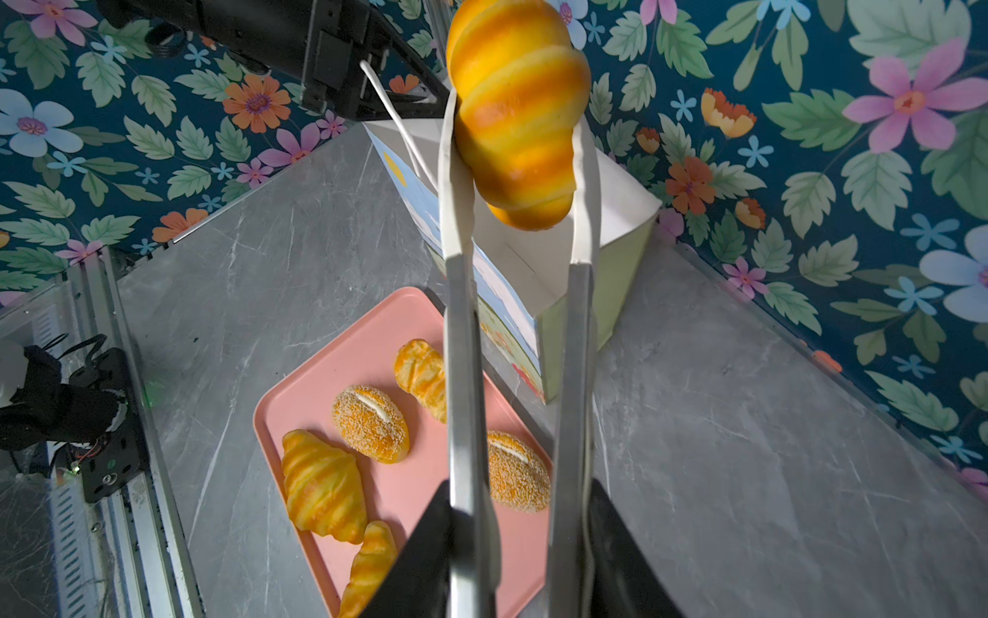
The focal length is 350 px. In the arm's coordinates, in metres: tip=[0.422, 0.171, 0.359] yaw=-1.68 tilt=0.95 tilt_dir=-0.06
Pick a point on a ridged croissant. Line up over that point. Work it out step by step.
Ridged croissant: at (515, 117)
Spot straight below the gripper: (513, 497)
Offset right in the image ~ 0.003 m
Offset up in the image ~ 0.097 m
Image right, in the arm's axes = (cos(yaw), sin(yaw)) = (cos(-1.68), sin(-1.68)) = (-0.109, -0.994)
Image up, in the arm's axes = (-sin(yaw), cos(yaw)) = (0.994, -0.109)
Move = offset right * image right + offset up * image up = 0.003 * (-0.109, -0.994) + 0.097 * (0.994, -0.109) = (0.096, -0.014) m
Goal = tip + move = (0.422, 0.171) + (0.096, -0.014) = (0.518, 0.157) m
Distance to move = sqrt(0.096**2 + (-0.014)**2) = 0.097 m
Lined up already (within 0.02 m)? 0.097 >= 0.02, so no
